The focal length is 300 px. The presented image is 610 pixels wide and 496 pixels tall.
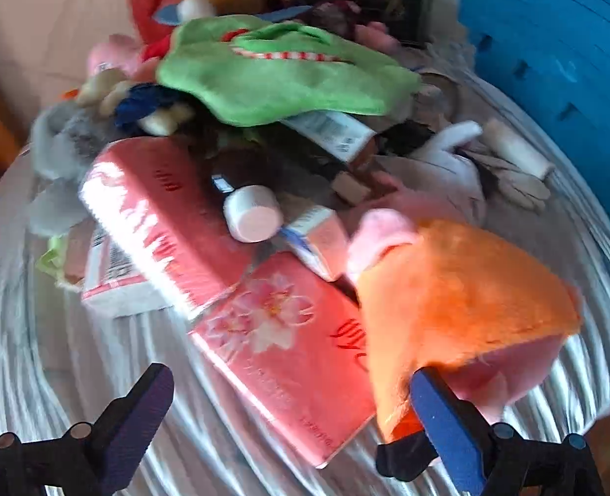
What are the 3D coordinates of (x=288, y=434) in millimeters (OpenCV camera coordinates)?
(-8, 97, 138)

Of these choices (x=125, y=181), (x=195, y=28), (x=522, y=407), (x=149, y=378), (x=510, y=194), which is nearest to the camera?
(x=149, y=378)

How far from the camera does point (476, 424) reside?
0.065 meters

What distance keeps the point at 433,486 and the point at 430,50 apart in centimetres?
69.1

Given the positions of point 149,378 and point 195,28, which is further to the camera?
point 195,28

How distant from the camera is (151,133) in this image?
0.591ft

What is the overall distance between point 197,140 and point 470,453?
0.222m

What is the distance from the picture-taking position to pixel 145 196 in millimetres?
142

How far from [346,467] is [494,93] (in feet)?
1.763

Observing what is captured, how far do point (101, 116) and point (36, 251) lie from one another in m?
0.231

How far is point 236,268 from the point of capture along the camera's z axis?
6.53 inches

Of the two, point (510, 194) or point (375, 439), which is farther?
point (510, 194)

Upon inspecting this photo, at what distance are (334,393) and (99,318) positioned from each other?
209 mm

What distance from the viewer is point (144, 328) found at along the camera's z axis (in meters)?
0.209

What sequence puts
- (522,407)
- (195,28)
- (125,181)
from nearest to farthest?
(125,181) → (522,407) → (195,28)

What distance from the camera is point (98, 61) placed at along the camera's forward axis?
212mm

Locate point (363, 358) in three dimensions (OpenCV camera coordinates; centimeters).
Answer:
(3.3, 6.1, 15.9)

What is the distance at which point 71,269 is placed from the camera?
0.197 m

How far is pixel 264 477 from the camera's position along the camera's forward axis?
15.8 cm

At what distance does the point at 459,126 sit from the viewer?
0.790ft

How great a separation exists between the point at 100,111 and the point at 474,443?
0.877ft

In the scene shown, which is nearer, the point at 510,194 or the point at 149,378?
the point at 149,378

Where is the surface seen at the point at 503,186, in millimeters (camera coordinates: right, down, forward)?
(221, -75, 282)
